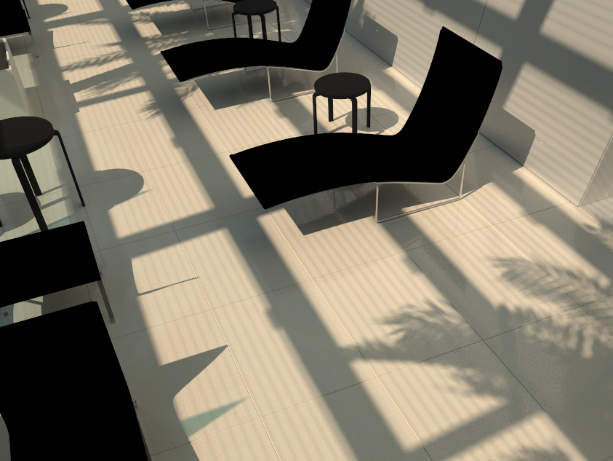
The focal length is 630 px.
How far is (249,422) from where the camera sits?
3.85 metres

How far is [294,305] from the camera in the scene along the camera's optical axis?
4732 mm

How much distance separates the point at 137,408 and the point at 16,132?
110 inches

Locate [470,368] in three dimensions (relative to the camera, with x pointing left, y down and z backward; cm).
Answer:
(-109, 90, -412)

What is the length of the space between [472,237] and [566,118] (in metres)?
1.37

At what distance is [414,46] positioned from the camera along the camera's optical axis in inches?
307

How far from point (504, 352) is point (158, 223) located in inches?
124

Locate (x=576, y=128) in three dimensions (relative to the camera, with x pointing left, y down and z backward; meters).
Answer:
(-2.28, -0.84, -5.60)

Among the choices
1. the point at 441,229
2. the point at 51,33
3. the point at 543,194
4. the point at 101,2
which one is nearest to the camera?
the point at 441,229

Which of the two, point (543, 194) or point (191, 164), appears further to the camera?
point (191, 164)

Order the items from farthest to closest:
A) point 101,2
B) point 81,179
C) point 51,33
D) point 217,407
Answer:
point 101,2 > point 51,33 > point 81,179 > point 217,407

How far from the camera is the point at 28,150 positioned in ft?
17.4

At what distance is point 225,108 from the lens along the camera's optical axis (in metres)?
7.56

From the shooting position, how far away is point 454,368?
13.5 ft

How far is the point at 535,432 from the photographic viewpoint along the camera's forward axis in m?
3.66

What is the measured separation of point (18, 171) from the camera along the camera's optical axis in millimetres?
5284

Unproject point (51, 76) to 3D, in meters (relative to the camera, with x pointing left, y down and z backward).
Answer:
(3.22, -1.89, -8.56)

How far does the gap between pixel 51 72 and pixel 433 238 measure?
19.1 feet

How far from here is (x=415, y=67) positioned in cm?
778

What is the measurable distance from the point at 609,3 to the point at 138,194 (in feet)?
13.9

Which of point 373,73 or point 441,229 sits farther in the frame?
point 373,73

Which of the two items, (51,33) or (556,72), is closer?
(556,72)

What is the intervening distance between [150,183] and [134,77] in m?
2.62
